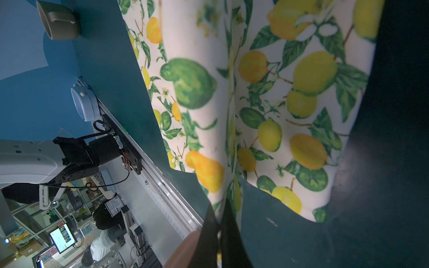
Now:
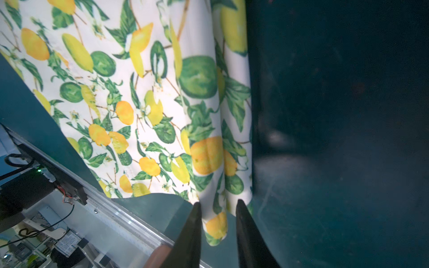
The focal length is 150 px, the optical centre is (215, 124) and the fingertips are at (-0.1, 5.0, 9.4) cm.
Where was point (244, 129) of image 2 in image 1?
[348, 120]
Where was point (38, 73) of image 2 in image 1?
[149, 53]
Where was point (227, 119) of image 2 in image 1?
[330, 107]
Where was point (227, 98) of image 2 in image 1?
[336, 85]
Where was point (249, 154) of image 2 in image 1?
[343, 149]
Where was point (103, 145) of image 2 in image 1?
[180, 121]
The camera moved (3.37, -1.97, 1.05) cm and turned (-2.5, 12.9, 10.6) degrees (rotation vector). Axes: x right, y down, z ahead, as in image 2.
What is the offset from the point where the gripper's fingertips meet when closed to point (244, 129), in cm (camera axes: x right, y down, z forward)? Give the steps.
Same point in image 1: (348, 120)
Lens distortion: small
Without the rotation = (348, 120) rotated by (2.5, -12.9, -10.6) degrees = (295, 96)
Parallax in x = 295 - 244 = 51 px
Pixels from centre = 295 - 215 = 80 px
Depth = (focal length × move right - pixels from centre × move ahead) / parallax = (150 × 3.37 - 80 × 1.05) / 51 = (505.5 - 84) / 51 = 421.5 / 51 = 8.3 cm
Right of the camera = (x - centre x) × depth / focal length = (244 - 215) × 8.3 / 150 = 1.6 cm
Down from the camera = (y - centre y) × depth / focal length = (129 - 124) × 8.3 / 150 = 0.3 cm
From the fingertips = (right, down, depth) - fingertips = (1.6, 0.3, 8.3) - (-0.1, 5.0, 9.4) = (1.7, -4.7, -1.1) cm
Between the fingers? no
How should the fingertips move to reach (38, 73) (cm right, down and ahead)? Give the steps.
Same point in image 1: (149, 53)
Lens distortion: small
Without the rotation = (149, 53) rotated by (2.5, -12.9, -10.6) degrees = (86, 52)
Parallax in x = 86 - 38 = 48 px
Pixels from centre = 86 - 215 = -129 px
Depth = (focal length × move right - pixels from centre × move ahead) / parallax = (150 × 3.37 - (-129) × 1.05) / 48 = (505.5 - (-135.45)) / 48 = 640.95 / 48 = 13.4 cm
Right of the camera ≈ -15.9 cm
Down from the camera ≈ -4.2 cm
From the fingertips = (right, down, depth) - fingertips = (-15.9, -4.2, 13.4) - (-0.1, 5.0, 9.4) = (-15.8, -9.2, 4.0) cm
Between the fingers? no
